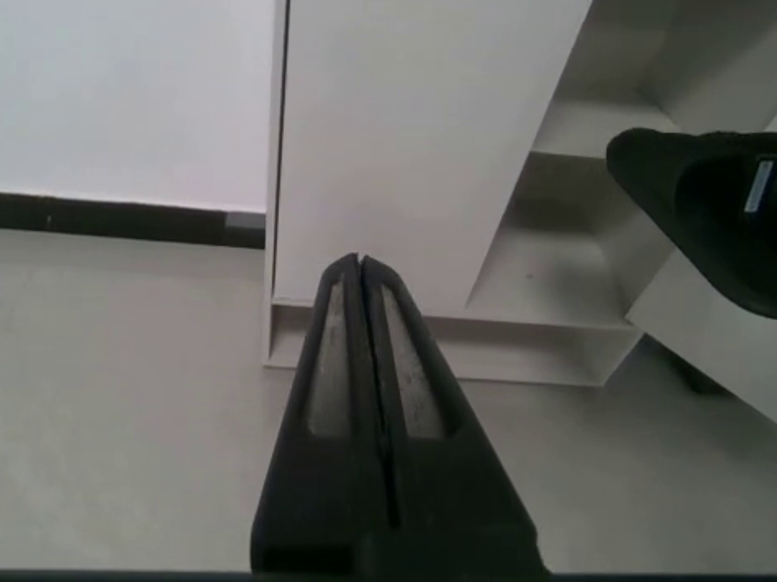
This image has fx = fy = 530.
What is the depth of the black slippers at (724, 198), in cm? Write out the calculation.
True span ≈ 9.1 cm
Edge pixels: (721, 293), (727, 133)
Span in the image = sqrt((727 - 721)^2 + (293 - 133)^2) = 160 px
Depth = focal length * true span / span in the image = 530 * 9.1 / 160 = 30.1 cm
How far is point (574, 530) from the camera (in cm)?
55.6
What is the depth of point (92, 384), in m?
0.602
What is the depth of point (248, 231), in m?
0.754
